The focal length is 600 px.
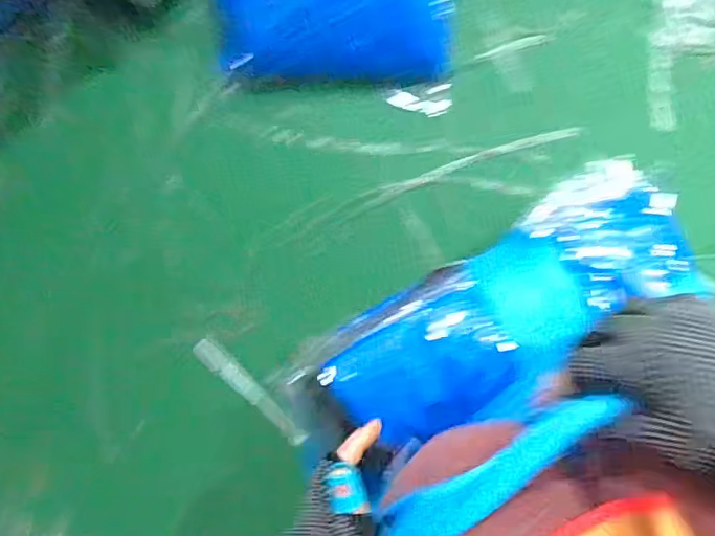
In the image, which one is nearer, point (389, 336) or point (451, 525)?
point (451, 525)

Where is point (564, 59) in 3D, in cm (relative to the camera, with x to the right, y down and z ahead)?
(21.5, -21.6, 61.5)

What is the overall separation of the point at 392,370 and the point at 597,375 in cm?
15.3

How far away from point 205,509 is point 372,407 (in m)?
0.489

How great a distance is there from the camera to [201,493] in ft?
2.593

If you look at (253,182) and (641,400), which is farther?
(253,182)

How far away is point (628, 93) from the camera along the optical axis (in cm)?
60.4

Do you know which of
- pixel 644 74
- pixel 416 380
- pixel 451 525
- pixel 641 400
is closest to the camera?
pixel 641 400

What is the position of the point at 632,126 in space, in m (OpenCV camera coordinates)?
(0.281, -0.145, 0.604)

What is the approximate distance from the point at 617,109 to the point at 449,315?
0.332 meters

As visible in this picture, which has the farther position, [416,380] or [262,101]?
[262,101]

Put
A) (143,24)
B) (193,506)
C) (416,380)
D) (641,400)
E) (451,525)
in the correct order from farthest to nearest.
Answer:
(193,506) → (143,24) → (416,380) → (451,525) → (641,400)

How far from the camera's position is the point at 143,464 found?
2.442ft

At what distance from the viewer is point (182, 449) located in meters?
0.794

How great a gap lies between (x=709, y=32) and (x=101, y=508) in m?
0.836

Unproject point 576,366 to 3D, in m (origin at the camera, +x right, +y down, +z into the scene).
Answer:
(0.115, 0.052, 0.313)

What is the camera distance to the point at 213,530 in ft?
2.577

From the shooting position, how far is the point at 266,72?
64.1 centimetres

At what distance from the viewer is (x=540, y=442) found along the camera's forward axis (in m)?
0.314

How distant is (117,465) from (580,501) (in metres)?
0.569

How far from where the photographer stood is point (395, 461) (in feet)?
1.290

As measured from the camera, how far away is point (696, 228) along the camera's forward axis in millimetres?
587

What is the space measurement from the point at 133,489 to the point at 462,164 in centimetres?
54.7
